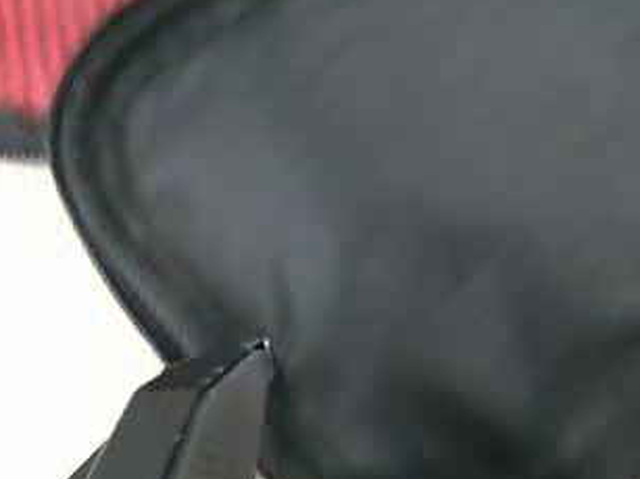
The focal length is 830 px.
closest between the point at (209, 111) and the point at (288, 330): The point at (288, 330)
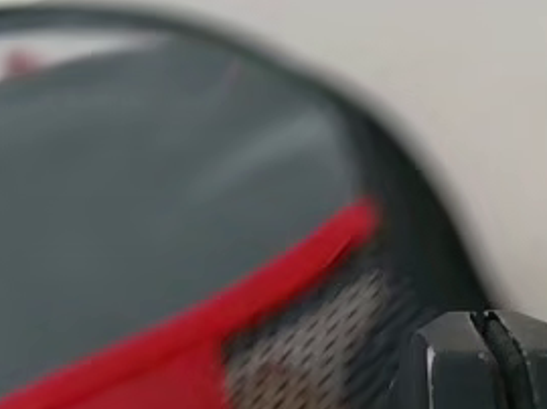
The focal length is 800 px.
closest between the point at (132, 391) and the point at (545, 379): The point at (545, 379)
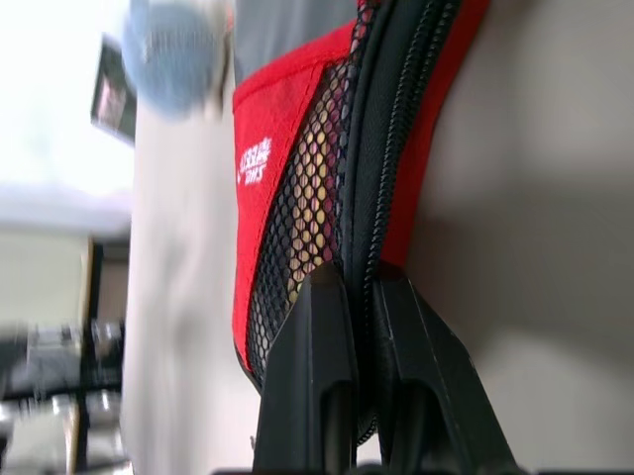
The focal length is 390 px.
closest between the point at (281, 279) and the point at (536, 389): The point at (536, 389)
